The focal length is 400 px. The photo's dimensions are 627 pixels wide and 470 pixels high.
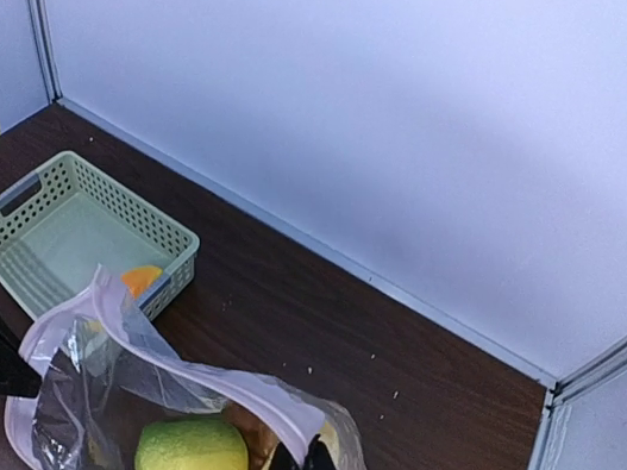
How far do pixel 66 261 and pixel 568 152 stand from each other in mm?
643

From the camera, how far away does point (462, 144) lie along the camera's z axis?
1.371 ft

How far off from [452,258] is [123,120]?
638mm

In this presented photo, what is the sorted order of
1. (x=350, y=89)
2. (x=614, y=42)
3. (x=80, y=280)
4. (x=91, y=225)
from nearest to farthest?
(x=614, y=42)
(x=350, y=89)
(x=80, y=280)
(x=91, y=225)

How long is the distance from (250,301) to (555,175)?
0.402 m

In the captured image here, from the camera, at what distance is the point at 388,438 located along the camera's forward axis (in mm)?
432

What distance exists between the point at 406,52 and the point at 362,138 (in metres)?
0.125

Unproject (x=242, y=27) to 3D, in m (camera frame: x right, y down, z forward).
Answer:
(-0.089, -0.264, 0.464)

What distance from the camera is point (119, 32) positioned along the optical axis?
0.572 meters

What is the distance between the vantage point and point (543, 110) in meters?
0.347

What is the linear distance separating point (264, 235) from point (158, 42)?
0.345 m

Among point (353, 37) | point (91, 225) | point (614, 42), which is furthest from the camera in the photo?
point (91, 225)

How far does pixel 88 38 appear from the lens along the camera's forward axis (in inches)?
24.27

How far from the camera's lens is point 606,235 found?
0.377m

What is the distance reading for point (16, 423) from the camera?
0.140m

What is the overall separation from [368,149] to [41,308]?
18.68 inches

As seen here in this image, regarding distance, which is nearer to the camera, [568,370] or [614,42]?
[614,42]

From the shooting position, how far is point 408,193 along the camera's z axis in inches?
19.42

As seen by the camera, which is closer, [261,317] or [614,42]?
[614,42]

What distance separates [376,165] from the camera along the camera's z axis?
0.493 m

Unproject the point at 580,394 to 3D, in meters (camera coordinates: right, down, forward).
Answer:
(0.403, 0.236, 0.484)

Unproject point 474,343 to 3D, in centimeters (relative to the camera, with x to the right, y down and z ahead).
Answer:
(23.6, 15.7, 54.7)

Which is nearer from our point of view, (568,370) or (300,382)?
(300,382)
